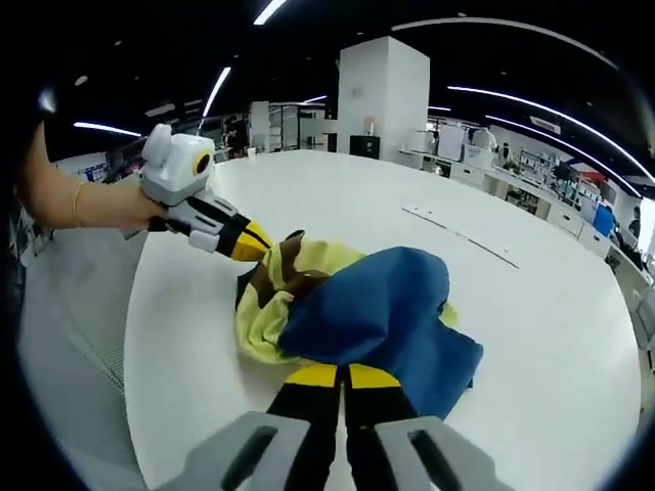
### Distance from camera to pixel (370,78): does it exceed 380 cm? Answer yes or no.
No.

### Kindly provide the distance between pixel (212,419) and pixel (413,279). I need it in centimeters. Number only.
19

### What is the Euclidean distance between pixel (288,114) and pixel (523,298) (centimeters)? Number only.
689

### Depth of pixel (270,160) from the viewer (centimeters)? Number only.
121

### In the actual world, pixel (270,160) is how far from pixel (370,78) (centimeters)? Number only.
216

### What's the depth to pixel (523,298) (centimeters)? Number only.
23

